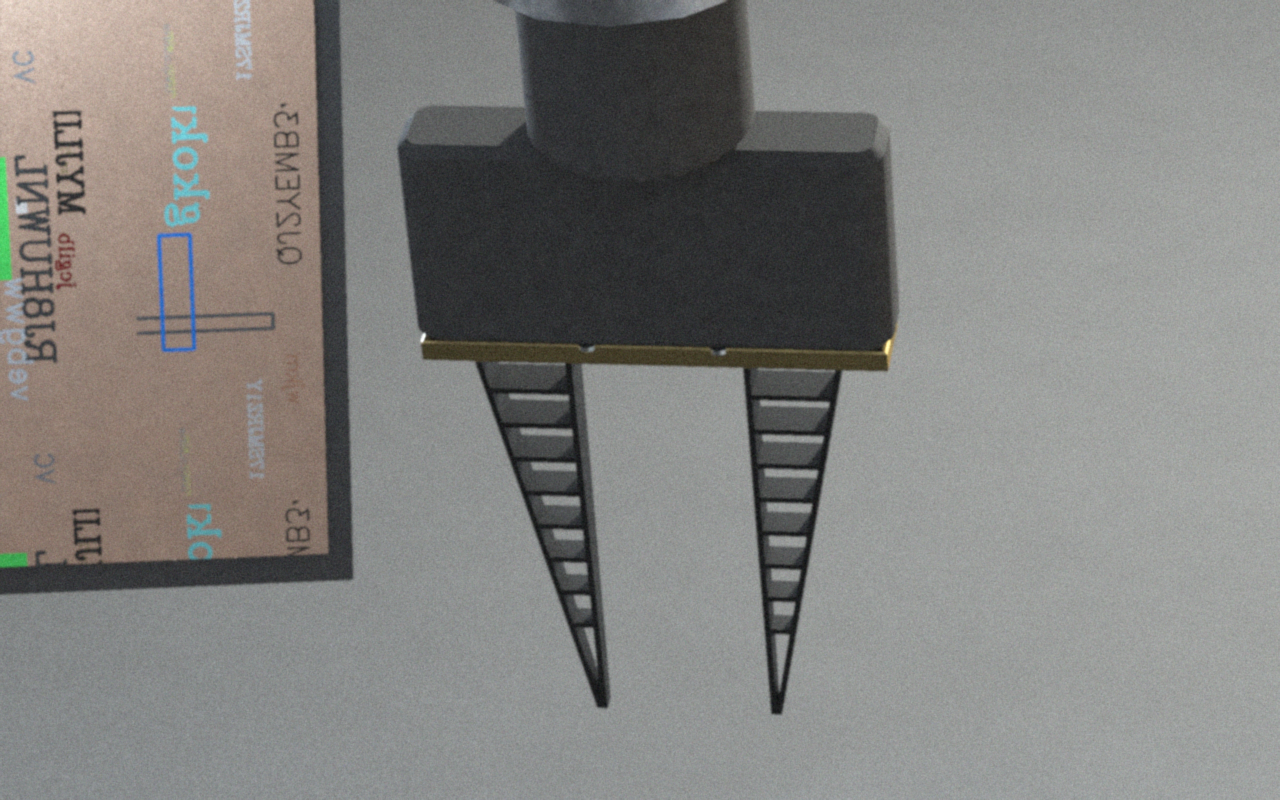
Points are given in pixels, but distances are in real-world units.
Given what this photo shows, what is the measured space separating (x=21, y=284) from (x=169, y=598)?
1.155 feet

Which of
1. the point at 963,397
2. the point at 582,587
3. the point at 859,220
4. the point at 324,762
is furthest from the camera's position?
the point at 963,397

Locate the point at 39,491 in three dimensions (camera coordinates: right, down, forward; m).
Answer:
(-0.215, 0.033, 1.817)

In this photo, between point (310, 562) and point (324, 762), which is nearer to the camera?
point (310, 562)

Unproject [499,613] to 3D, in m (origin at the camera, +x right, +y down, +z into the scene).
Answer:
(-0.058, 0.088, 2.101)

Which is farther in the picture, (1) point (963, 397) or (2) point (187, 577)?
(1) point (963, 397)

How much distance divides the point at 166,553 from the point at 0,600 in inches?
11.61

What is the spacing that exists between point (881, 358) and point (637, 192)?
3.01 inches

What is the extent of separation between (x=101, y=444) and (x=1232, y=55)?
103.3 centimetres

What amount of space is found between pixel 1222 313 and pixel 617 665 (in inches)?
17.88

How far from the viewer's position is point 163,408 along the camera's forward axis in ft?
5.933

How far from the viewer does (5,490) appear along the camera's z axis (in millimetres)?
1816

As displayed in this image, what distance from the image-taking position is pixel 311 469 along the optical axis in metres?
1.824

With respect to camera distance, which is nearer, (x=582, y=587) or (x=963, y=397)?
(x=582, y=587)

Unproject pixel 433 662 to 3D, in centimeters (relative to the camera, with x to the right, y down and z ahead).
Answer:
(-8.4, 10.7, 206.1)

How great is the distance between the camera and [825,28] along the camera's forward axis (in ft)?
8.944

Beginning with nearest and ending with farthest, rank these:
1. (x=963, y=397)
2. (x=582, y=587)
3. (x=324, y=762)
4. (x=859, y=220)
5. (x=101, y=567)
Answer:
(x=859, y=220) < (x=582, y=587) < (x=101, y=567) < (x=324, y=762) < (x=963, y=397)

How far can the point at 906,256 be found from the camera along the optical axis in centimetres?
244.3

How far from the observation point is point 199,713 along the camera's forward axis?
6.630ft

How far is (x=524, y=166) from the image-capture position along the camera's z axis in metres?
1.265

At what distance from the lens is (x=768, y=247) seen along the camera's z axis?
4.158ft

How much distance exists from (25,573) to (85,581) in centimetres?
2.2

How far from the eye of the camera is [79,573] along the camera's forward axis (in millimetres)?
1833
